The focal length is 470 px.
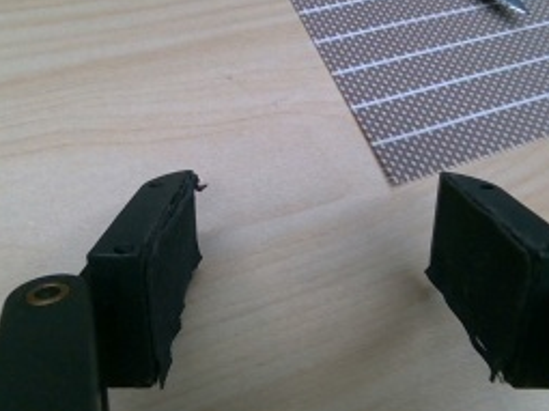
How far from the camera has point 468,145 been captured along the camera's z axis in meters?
0.134

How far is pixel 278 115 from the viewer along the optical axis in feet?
0.439

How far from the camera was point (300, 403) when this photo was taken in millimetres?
104

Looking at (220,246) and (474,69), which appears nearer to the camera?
(220,246)

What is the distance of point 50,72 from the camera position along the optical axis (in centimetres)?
13.4

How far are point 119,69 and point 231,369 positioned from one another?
0.090m

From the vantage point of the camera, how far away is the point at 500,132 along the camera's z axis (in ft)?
0.448

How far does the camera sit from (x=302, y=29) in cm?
14.7

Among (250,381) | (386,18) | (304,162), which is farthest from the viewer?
(386,18)

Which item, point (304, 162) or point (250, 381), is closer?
point (250, 381)

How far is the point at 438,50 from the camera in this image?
0.147 metres

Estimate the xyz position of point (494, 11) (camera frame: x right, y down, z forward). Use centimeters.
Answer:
(7.6, -6.7, 15.8)

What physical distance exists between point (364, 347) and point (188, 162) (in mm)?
65

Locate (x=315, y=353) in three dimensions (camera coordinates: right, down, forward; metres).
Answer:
(0.009, 0.034, 0.108)

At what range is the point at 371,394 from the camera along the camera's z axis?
0.349 feet

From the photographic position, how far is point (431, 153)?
0.132 meters

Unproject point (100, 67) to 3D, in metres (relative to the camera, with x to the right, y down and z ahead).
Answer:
(-0.052, -0.041, 0.136)

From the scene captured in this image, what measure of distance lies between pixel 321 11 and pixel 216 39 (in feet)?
0.120

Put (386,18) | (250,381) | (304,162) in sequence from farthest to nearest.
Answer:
(386,18), (304,162), (250,381)

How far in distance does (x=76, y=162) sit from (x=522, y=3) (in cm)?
15.3

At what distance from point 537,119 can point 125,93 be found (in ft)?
0.403

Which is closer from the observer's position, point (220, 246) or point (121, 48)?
point (220, 246)

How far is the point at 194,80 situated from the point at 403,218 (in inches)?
2.82
